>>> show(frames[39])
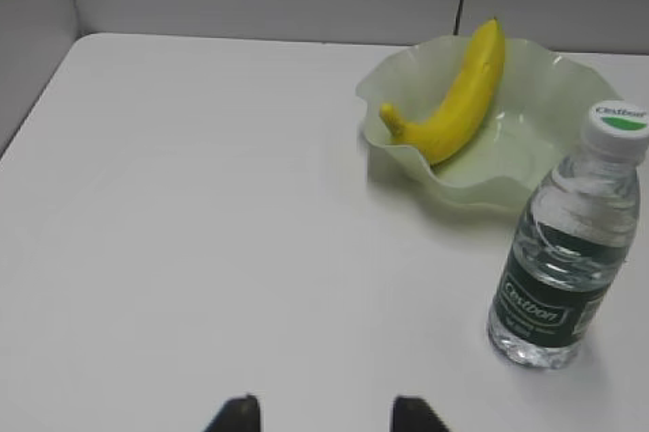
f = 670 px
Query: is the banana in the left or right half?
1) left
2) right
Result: 2
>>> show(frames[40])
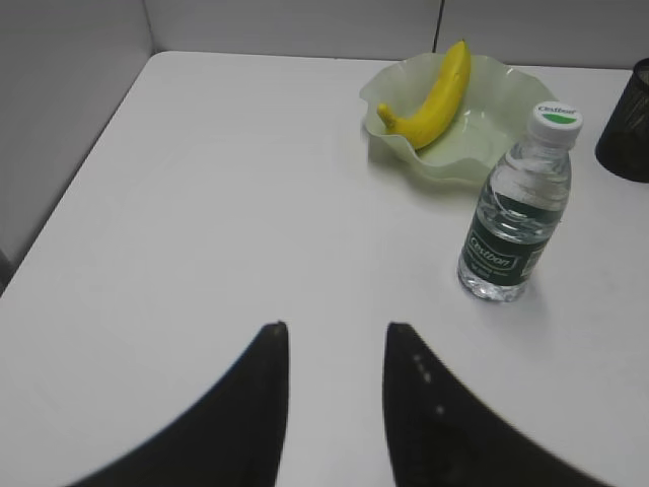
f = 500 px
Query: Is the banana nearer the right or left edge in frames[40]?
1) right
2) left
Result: 1
